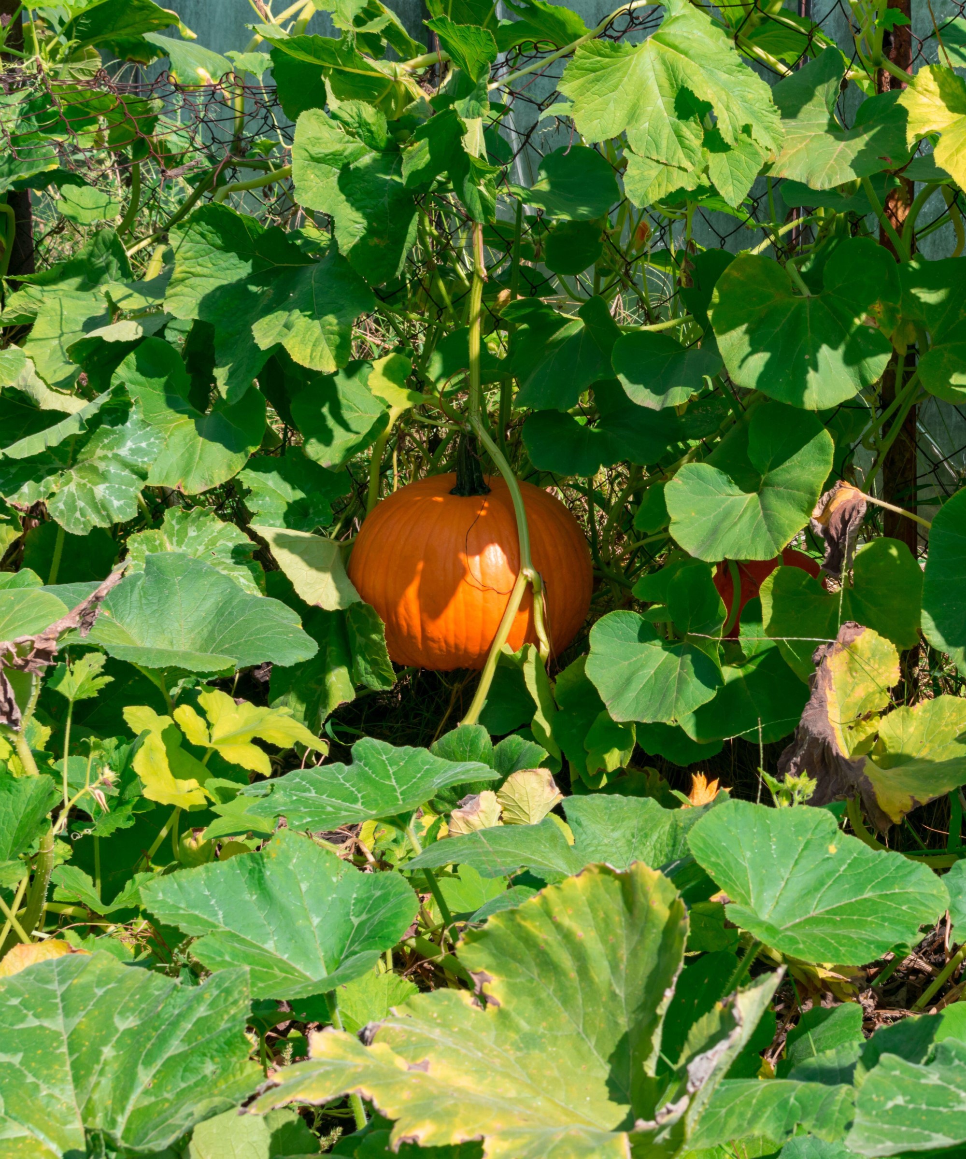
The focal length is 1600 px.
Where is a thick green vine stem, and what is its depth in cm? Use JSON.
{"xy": [512, 486], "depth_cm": 182.2}
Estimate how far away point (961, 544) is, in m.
1.513
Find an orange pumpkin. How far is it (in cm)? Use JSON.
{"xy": [467, 569], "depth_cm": 187.9}
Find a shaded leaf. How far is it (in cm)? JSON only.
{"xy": [752, 485], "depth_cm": 167.9}
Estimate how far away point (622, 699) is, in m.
1.656
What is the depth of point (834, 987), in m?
1.413
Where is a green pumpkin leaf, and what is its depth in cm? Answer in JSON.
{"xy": [590, 844], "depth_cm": 127.9}
